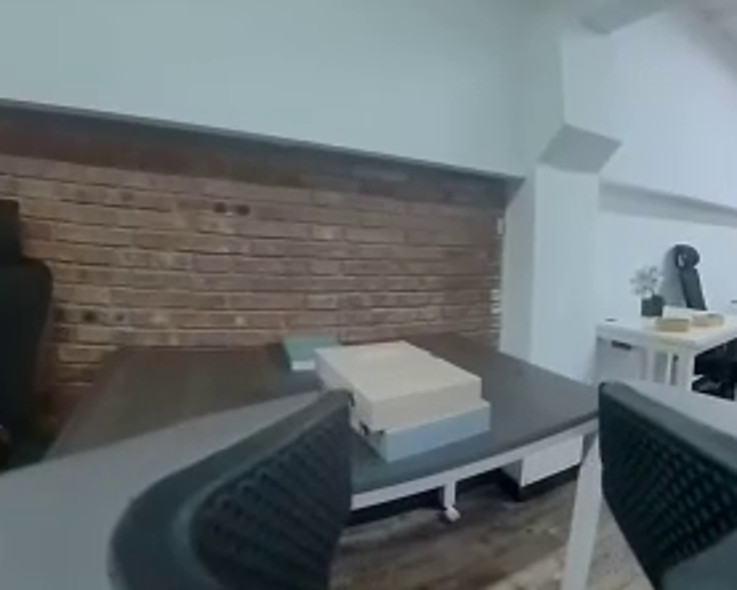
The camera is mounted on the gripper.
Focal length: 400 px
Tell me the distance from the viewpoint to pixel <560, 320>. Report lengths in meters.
about 1.609 m

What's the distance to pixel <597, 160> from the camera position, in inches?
about 59.9 in

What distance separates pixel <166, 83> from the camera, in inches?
about 41.0 in

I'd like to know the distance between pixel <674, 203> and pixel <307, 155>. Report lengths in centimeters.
about 240.7 cm

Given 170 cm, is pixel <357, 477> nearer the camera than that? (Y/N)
Y

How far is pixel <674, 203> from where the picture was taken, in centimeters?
about 214.4 cm

